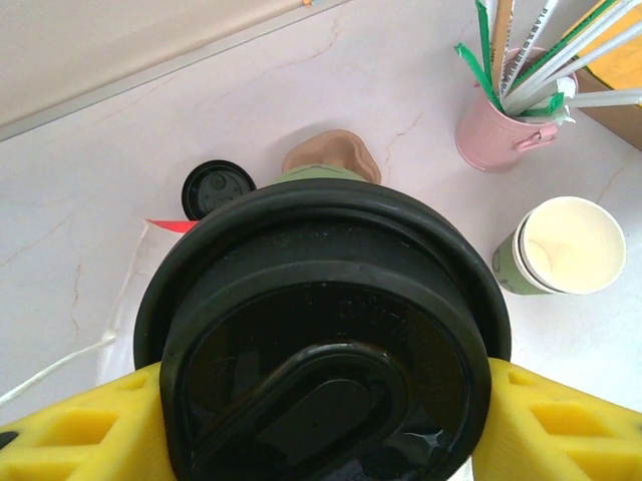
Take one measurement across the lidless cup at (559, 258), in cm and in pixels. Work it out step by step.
Actual size ≈ 8.8 cm
Edges: (559, 196), (559, 293)
Size in the image = 293 - 196 = 97 px
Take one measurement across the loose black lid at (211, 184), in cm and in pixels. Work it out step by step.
Actual size ≈ 8.3 cm
Edges: (181, 202), (242, 168)
Size in the image = √((242 - 181)² + (202 - 168)²) = 70 px
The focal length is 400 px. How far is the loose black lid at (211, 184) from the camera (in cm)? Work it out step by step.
Distance = focal length × actual size / size in the image = 400 × 8.3 / 70 = 47.4 cm
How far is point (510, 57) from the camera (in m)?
0.42
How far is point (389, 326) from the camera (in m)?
0.07
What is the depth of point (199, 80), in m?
0.56
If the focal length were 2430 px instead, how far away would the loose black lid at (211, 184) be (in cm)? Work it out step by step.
Distance = focal length × actual size / size in the image = 2430 × 8.3 / 70 = 288.1 cm
